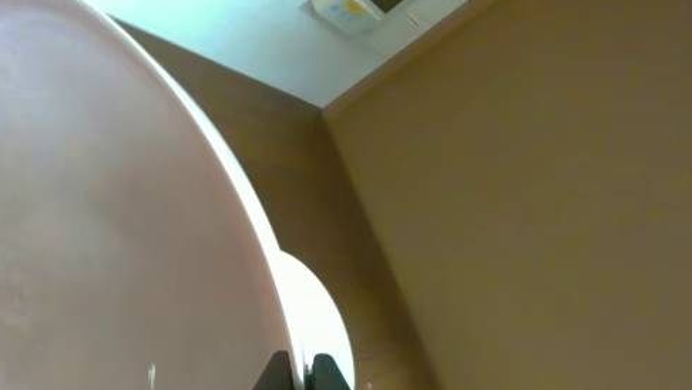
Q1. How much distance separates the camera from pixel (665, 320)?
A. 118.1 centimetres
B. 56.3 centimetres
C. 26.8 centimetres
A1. B

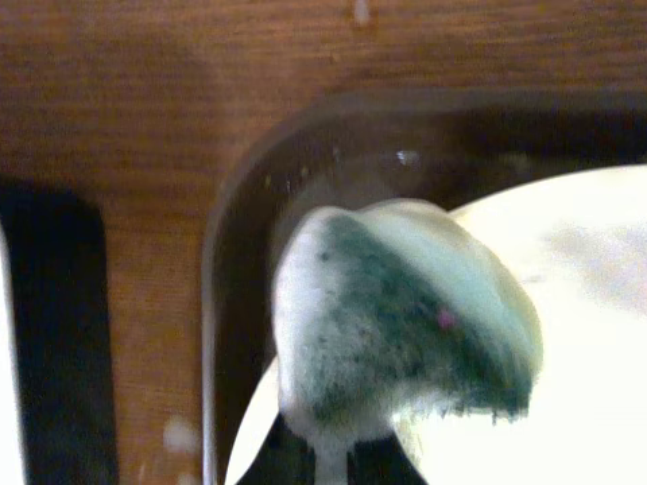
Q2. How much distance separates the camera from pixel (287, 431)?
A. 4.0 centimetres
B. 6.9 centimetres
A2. B

